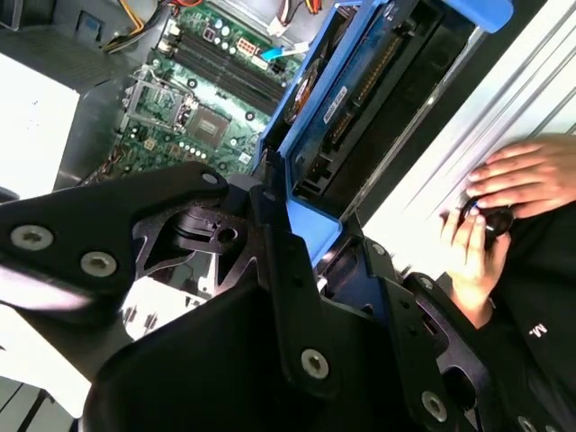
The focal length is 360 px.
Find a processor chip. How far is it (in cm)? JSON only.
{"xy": [209, 126], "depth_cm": 43.2}
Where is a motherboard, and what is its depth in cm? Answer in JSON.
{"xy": [202, 98], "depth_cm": 41.6}
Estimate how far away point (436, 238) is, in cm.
54.6
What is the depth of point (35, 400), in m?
1.295
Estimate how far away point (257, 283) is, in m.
0.085
